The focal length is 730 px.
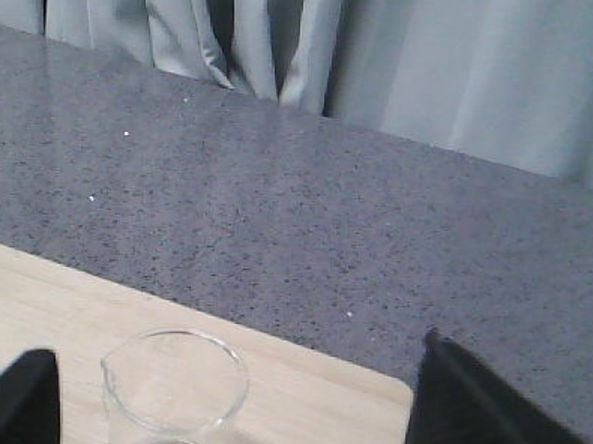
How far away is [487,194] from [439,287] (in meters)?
0.144

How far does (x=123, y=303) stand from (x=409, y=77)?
368mm

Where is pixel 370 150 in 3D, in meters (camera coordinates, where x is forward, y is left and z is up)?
(0.608, -0.060, 0.059)

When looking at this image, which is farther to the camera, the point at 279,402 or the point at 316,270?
the point at 316,270

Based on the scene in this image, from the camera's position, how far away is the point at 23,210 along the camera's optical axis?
45.2 cm

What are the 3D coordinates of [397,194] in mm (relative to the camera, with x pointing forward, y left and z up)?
(554, -75, 21)

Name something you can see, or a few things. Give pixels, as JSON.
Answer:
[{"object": "beaker", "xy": [171, 429]}]

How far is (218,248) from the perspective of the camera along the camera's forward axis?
45.5cm

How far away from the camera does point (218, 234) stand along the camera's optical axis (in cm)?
46.8

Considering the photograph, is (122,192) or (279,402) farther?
(122,192)

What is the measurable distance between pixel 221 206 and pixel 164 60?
9.67 inches

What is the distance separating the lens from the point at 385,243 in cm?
49.3

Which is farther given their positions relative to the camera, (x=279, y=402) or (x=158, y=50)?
(x=158, y=50)

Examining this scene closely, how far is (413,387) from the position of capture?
0.381 metres

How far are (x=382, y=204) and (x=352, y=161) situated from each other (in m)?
0.066

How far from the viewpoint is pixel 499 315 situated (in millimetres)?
447

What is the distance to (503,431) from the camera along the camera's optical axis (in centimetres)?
8.9

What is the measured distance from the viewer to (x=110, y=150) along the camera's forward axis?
536mm
